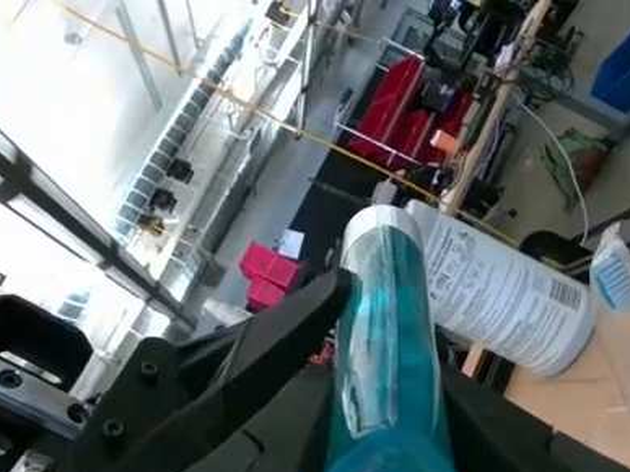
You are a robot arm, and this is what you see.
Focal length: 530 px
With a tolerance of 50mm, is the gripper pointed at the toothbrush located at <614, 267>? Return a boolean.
false

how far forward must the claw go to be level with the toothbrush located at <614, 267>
approx. 4.1in

